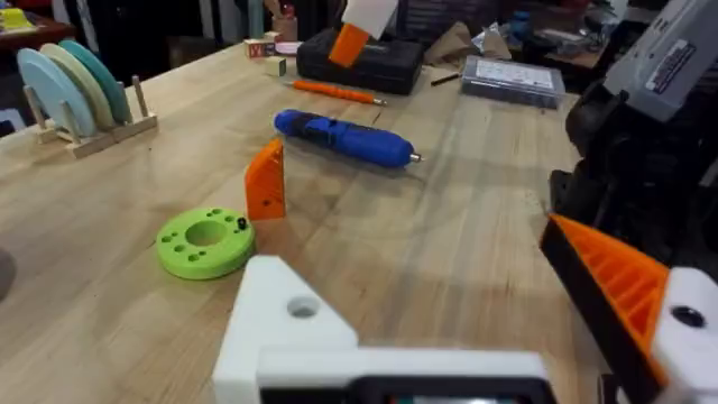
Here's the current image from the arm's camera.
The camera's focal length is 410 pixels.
The estimated depth of point (632, 361) from the camera is 0.143 m.
From the lens, point (622, 67) is about 0.358 m away.
Out of point (26, 72) and point (663, 238), closest to the camera is point (663, 238).
The depth of point (442, 346) is 0.334 m.
From the lens, point (260, 122) is about 0.641 m away.
The z-distance from the camera to point (367, 232) is 0.443 m.
